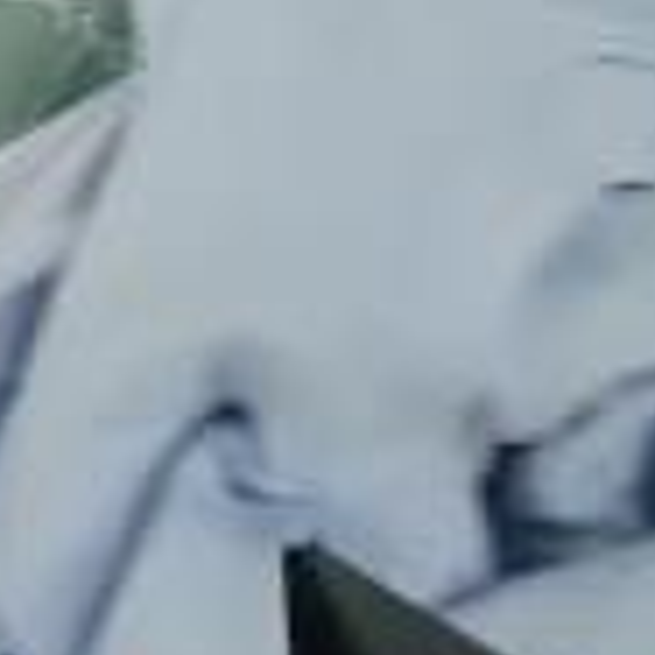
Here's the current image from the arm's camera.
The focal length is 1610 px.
**Question:** Find the depth of the spot at pixel (447,545). A rough figure will do.
**Answer:** 34 cm.

**Question:** Find the depth of the spot at pixel (158,228). A rough figure will do.
**Answer:** 34 cm.

**Question:** Find the depth of the spot at pixel (31,10). A rough figure will do.
**Answer:** 40 cm.

**Question:** Find the depth of the spot at pixel (383,95). A rough figure will do.
**Answer:** 34 cm.

**Question:** Find the depth of the spot at pixel (489,531). A rough figure will do.
**Answer:** 35 cm.

**Question:** Find the depth of the spot at pixel (172,165). A rough figure will do.
**Answer:** 34 cm.

